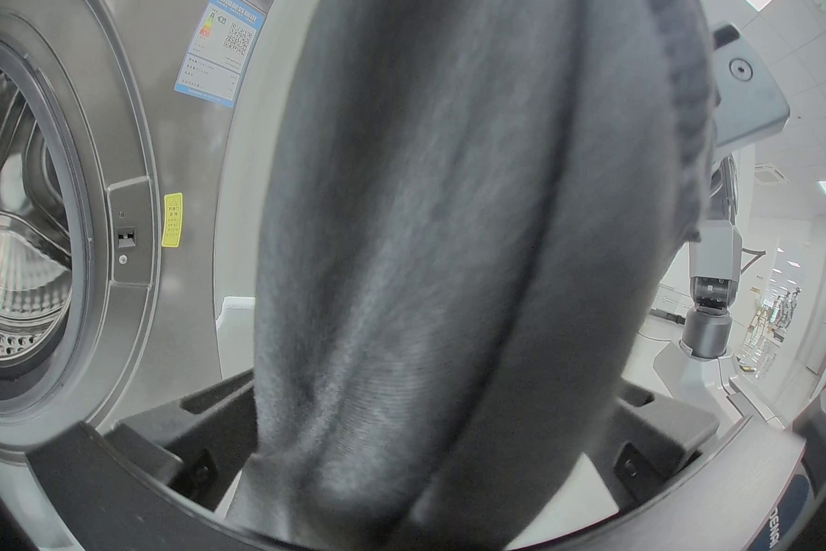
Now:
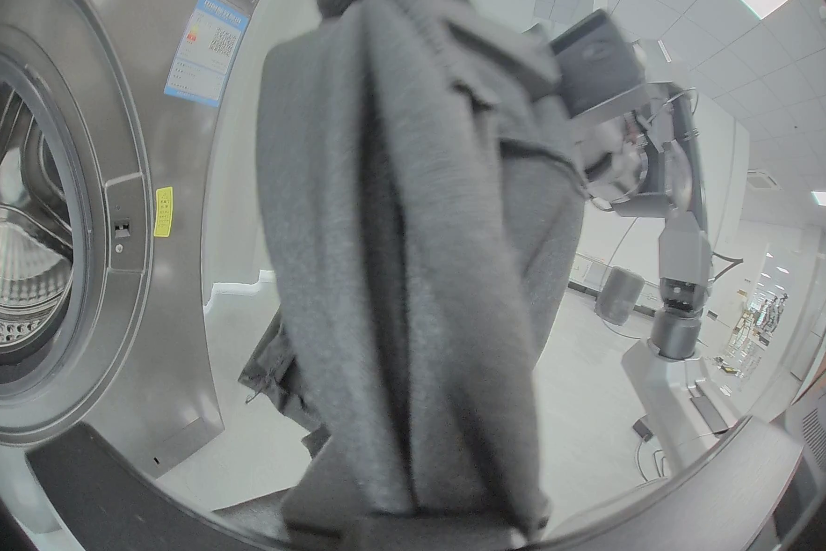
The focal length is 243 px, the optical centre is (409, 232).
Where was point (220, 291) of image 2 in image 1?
[231, 305]
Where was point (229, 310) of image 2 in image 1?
[240, 324]
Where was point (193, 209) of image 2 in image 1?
[204, 218]
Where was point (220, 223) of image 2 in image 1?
[231, 235]
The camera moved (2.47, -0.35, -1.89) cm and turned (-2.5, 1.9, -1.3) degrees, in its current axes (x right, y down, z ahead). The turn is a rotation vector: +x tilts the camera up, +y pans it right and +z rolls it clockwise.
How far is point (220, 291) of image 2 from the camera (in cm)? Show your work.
Match in image 1: (231, 305)
Lens distortion: too large to triangulate
Depth ≈ 77.1 cm
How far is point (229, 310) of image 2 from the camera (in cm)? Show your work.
Match in image 1: (240, 324)
Lens distortion: too large to triangulate
Depth ≈ 70.5 cm
